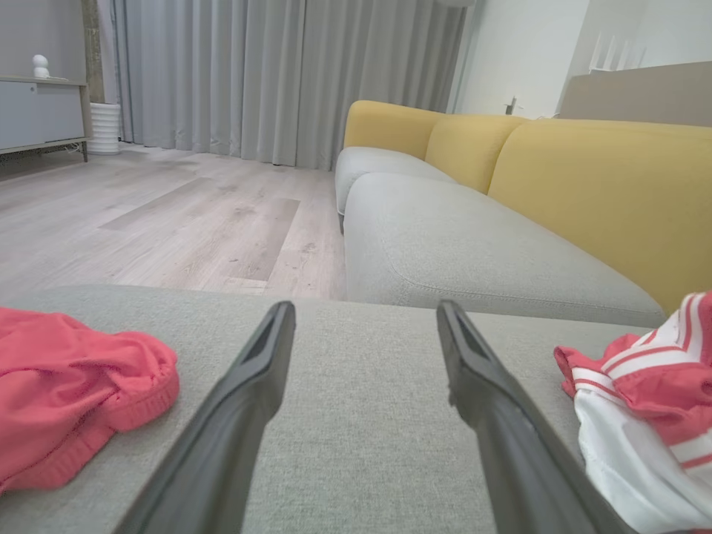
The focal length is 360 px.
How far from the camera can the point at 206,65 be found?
3281mm

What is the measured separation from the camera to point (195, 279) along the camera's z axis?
1185 mm

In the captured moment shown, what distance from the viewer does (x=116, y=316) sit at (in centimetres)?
32.9

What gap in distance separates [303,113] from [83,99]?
1.726 metres

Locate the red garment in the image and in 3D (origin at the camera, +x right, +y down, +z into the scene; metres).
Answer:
(1, 400), at (-0.167, 0.063, 0.163)

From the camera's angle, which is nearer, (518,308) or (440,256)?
(518,308)

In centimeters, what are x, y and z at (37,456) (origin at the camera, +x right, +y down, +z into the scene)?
(-15.0, 8.9, 16.3)

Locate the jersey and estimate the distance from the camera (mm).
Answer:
(704, 416), 185 mm

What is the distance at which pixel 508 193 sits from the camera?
1.445 meters

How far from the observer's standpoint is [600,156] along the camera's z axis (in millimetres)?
971

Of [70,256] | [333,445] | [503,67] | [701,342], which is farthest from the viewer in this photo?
[503,67]

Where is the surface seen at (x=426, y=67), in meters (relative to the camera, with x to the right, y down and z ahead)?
(0.645, -1.833, 3.383)

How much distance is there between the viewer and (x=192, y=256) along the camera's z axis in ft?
4.411

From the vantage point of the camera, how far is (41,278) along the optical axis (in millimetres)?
1050

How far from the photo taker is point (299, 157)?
360.7 cm

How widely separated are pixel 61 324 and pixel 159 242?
4.335 feet

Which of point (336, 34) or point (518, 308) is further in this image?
point (336, 34)

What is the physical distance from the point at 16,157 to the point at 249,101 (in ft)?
5.930

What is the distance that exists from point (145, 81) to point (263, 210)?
2291mm
